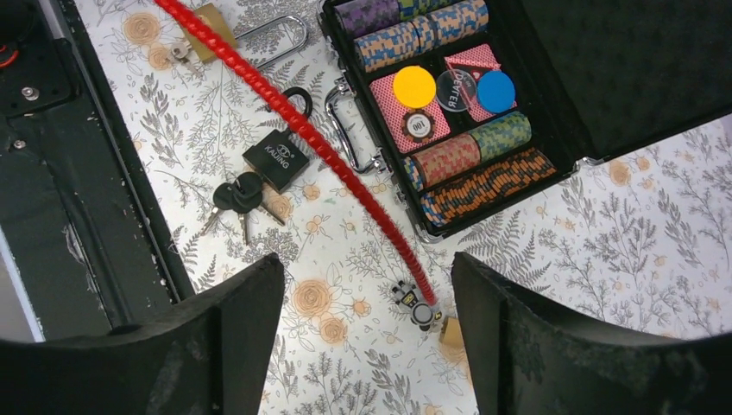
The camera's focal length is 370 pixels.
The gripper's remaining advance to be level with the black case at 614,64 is 28.4 centimeters.
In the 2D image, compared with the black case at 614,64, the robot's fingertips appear lower.
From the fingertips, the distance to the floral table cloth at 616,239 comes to 44.1 centimeters.
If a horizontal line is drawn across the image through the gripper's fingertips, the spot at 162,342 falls below it.
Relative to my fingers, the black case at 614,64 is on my right.
